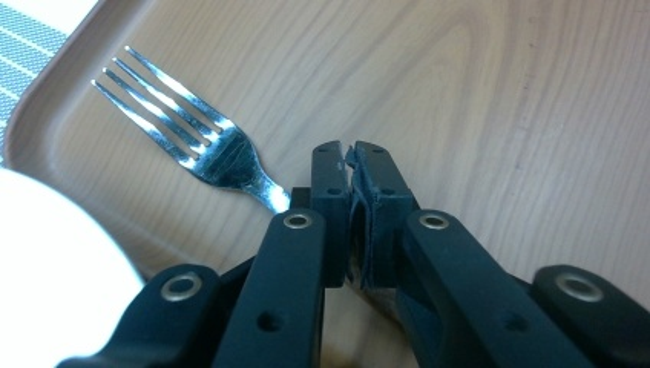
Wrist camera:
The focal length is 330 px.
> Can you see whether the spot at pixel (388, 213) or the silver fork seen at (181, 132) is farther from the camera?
The silver fork seen at (181, 132).
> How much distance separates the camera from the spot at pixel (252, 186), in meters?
0.118 meters.
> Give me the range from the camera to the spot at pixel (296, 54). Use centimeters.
13.4 centimeters.
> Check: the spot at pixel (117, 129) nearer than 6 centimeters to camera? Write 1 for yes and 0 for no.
0
